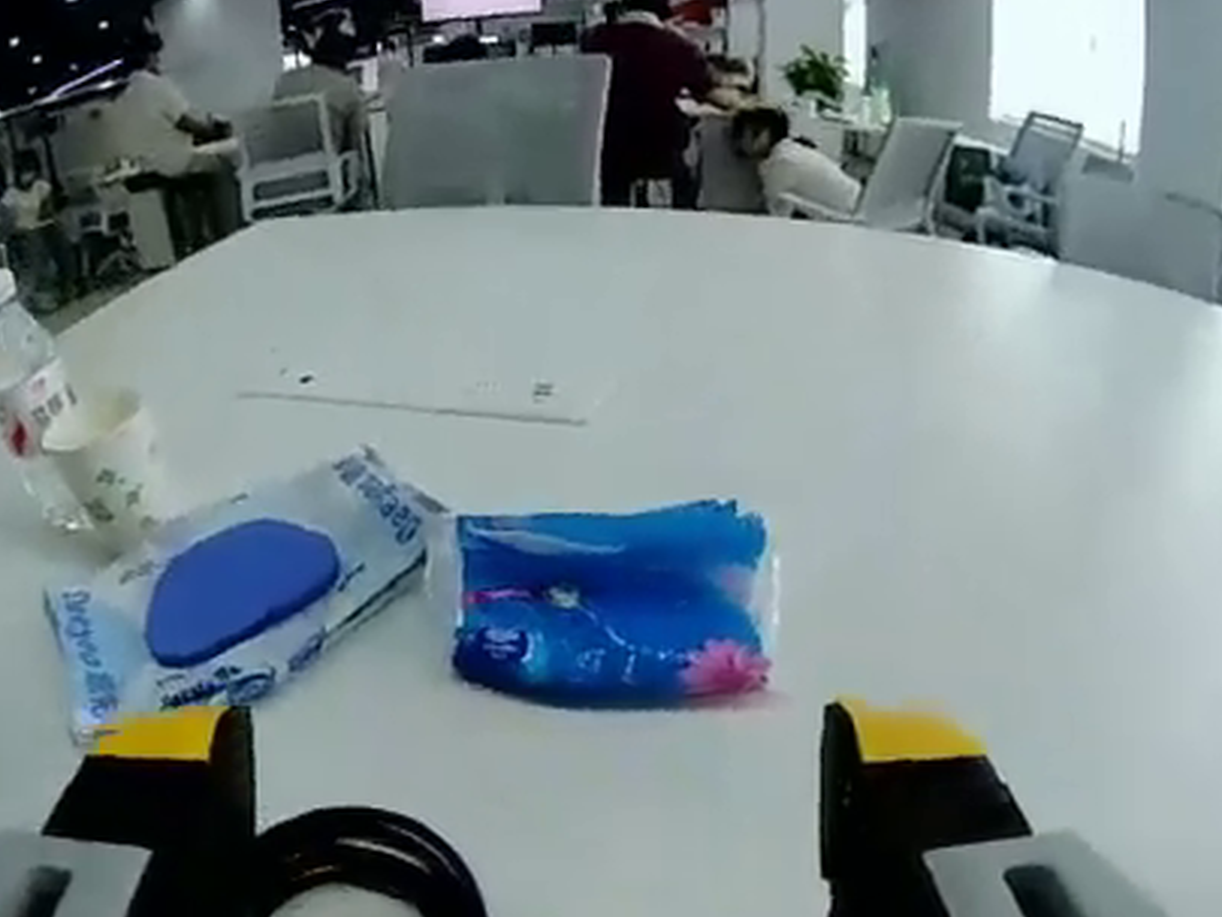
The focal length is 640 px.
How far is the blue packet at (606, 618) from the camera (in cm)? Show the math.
True size ≈ 8.4 cm
Endpoints: (600, 513), (612, 706)
Size in pixels = sqrt((612 - 600)^2 + (706 - 513)^2) = 193 px
Depth = focal length * true size / size in pixels = 640 * 8.4 / 193 = 27.9 cm
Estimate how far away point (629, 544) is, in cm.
26.7
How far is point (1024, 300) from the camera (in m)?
0.64
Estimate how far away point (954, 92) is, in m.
3.15
